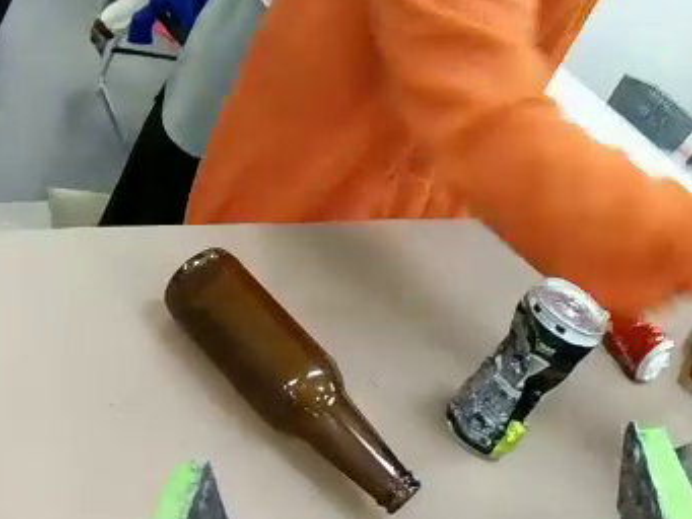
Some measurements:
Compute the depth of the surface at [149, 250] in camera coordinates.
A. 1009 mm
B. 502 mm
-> B
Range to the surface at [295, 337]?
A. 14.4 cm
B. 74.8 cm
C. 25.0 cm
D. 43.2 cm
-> D
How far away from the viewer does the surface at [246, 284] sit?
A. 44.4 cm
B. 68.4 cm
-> A
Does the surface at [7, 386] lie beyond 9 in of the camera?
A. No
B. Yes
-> B
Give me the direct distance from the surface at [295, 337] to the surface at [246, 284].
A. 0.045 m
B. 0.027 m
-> A
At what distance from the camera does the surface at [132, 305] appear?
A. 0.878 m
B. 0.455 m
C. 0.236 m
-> B
